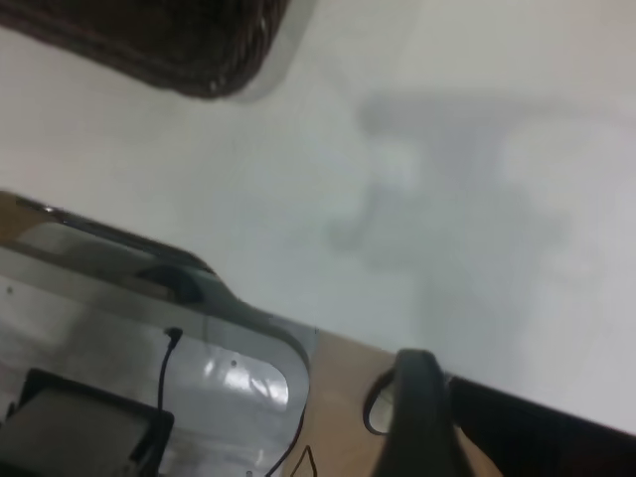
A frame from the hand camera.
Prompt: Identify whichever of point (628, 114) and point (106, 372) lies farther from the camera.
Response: Point (106, 372).

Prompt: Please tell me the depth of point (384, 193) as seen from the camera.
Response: 41.9 centimeters.

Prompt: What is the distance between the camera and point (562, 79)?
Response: 39.8 centimeters.

